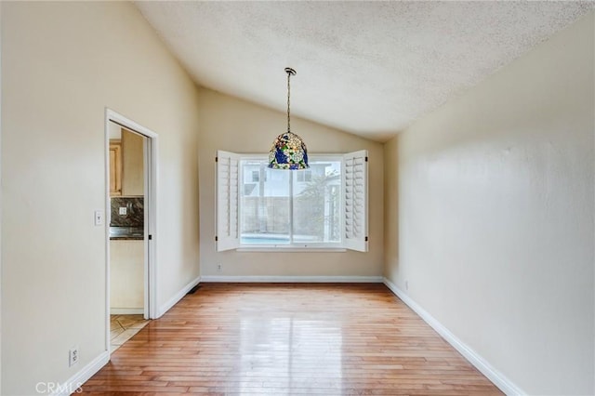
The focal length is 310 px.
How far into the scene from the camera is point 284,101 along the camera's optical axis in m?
4.51

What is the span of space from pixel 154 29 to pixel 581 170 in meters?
3.91

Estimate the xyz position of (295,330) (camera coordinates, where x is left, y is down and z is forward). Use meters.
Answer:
(0.02, 1.38, 3.21)

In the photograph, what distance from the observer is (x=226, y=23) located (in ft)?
9.34

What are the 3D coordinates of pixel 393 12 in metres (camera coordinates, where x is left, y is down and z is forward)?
(-0.64, -1.23, 2.04)

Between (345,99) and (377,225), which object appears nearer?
(345,99)

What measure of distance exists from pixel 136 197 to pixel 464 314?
394cm

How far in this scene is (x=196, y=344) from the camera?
291 centimetres

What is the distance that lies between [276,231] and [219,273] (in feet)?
3.83

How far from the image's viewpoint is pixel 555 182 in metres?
1.80

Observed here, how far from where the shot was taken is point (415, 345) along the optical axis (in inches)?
115

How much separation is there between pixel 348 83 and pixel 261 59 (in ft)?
3.19

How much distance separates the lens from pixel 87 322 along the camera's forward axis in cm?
235

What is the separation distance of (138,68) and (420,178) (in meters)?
3.31

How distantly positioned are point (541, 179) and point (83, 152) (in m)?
3.15

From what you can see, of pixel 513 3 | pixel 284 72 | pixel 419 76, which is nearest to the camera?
pixel 513 3

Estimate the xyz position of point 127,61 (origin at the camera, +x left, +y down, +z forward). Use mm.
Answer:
(1615, -1296, 2932)

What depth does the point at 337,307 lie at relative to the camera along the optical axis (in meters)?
3.91

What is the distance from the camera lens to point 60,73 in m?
2.08

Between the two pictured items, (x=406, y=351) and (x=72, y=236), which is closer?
(x=72, y=236)

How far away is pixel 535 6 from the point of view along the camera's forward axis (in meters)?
1.66

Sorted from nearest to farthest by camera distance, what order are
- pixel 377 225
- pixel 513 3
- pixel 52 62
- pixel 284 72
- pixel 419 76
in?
1. pixel 513 3
2. pixel 52 62
3. pixel 419 76
4. pixel 284 72
5. pixel 377 225
